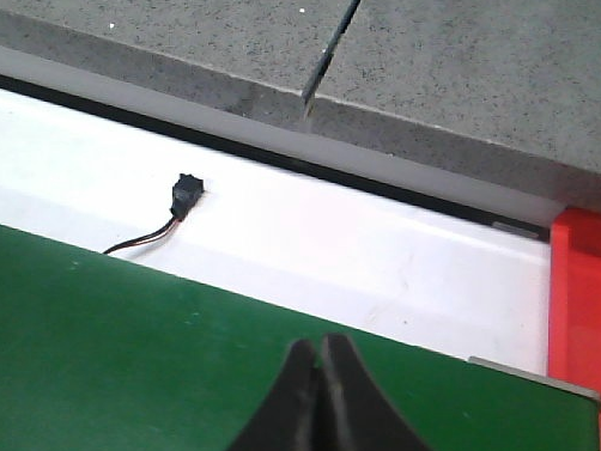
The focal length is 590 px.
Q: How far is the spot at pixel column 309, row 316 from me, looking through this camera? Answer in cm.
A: 35.2 cm
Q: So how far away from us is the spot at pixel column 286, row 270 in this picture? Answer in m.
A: 0.457 m
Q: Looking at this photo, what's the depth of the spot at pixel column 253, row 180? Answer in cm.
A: 51.7 cm
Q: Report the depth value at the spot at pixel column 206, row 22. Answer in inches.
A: 19.7 in
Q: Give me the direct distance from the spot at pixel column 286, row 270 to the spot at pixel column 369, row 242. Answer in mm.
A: 75 mm
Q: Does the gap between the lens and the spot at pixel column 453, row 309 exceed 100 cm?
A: nope
